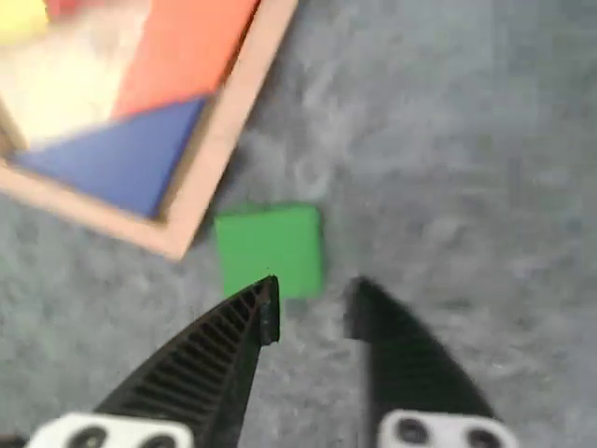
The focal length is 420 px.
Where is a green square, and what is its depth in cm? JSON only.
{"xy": [270, 248], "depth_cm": 14.9}
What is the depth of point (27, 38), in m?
0.13
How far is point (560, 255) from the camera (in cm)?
16.6
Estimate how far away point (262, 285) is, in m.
0.12
